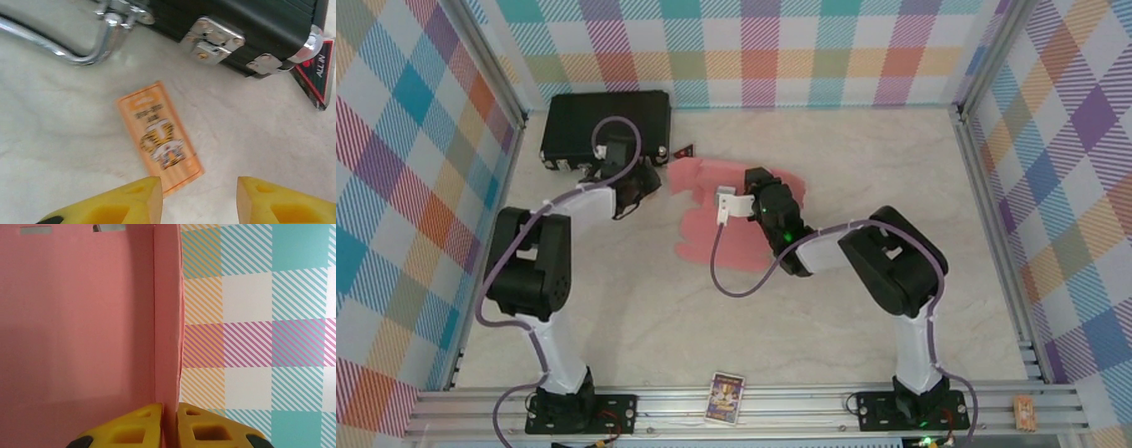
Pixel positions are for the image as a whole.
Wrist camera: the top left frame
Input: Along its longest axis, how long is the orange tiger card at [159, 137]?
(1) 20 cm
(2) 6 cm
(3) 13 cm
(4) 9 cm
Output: 2
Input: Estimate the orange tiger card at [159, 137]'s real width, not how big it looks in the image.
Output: 3 cm
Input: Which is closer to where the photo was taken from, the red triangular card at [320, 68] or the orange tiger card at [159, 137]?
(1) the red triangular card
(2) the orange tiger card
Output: 2
